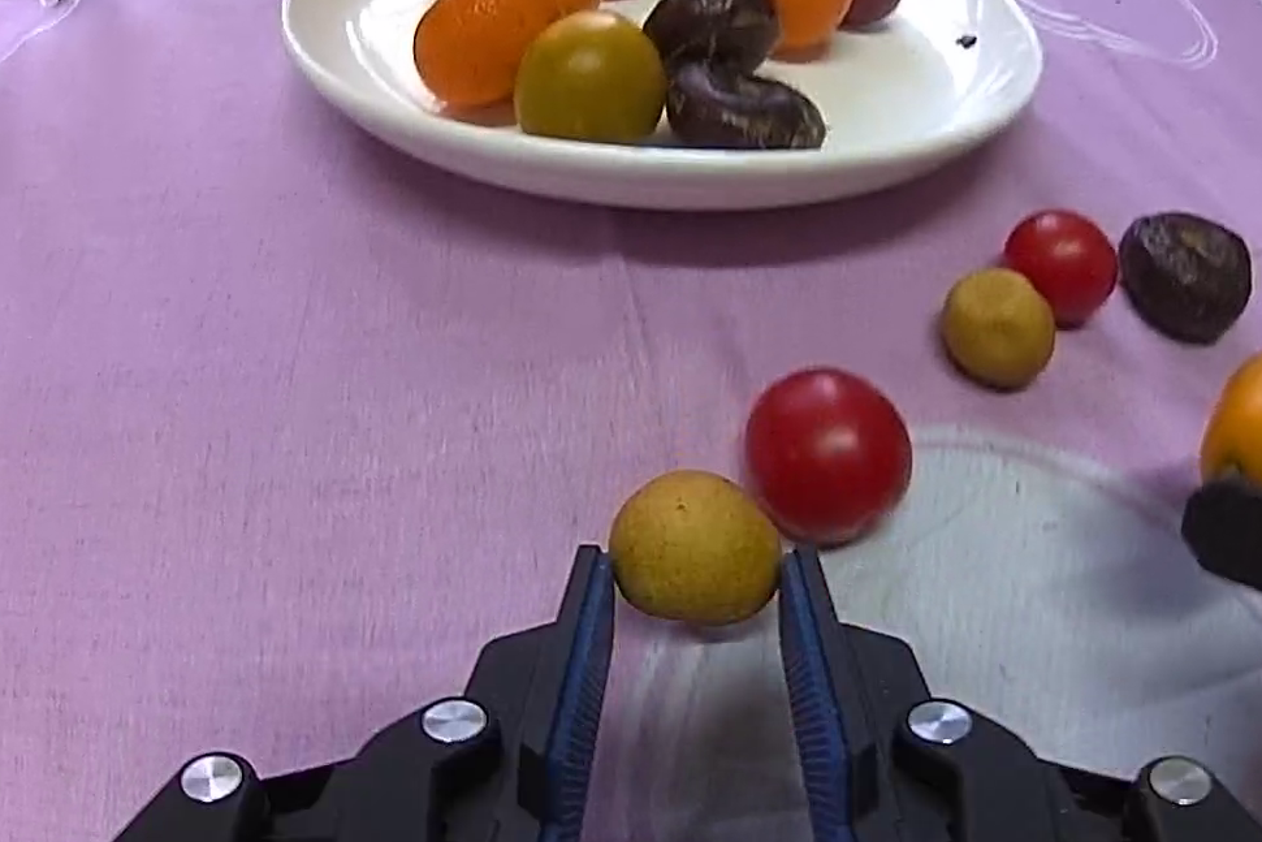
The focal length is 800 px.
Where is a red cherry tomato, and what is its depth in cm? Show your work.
Position in the image: (830, 449)
Edges: (764, 392), (885, 514)
Span in pixels = √((885 - 764)² + (514 - 392)²) = 172 px
True span ≈ 3.2 cm
Depth = focal length · true span / span in pixels = 800 · 3.2 / 172 = 14.9 cm
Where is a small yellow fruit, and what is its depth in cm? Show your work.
Position in the image: (692, 549)
Edges: (682, 621), (707, 473)
Span in pixels = √((707 - 682)² + (621 - 473)²) = 150 px
True span ≈ 2.4 cm
Depth = focal length · true span / span in pixels = 800 · 2.4 / 150 = 12.8 cm
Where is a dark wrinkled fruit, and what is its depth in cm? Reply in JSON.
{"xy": [1184, 267], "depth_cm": 19.1}
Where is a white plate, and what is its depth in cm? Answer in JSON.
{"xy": [910, 91], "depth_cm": 25.2}
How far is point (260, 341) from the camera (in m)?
0.166
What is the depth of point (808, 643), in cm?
9.6
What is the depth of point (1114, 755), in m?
0.126
